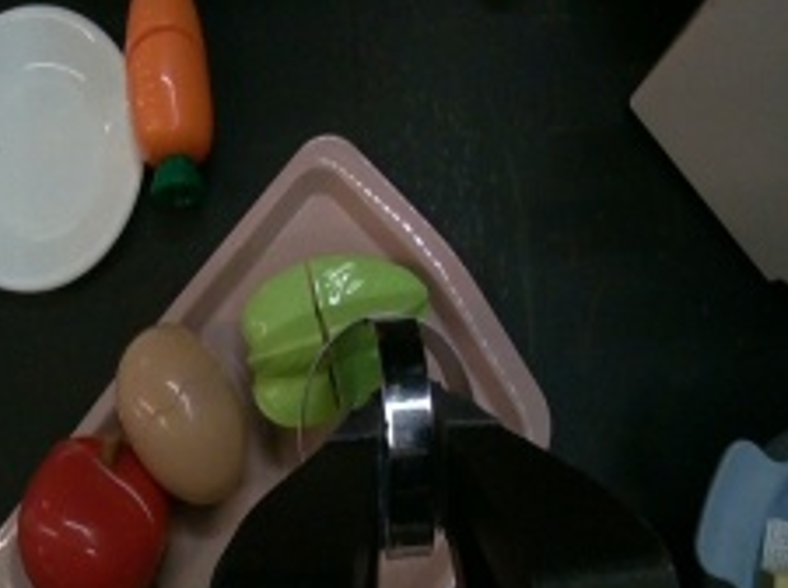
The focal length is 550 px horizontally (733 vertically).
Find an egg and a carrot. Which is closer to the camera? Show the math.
Egg: pixel (176, 407), depth ≈ 20.5 cm
Carrot: pixel (169, 78), depth ≈ 23.0 cm
Comparison: 20.5 < 23.0
Closer: egg
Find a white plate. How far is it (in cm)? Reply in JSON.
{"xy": [33, 155], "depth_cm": 25.4}
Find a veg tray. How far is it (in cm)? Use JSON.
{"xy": [330, 197], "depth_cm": 25.7}
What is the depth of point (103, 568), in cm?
19.9
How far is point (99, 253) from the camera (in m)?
0.24
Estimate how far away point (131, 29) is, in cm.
23.5
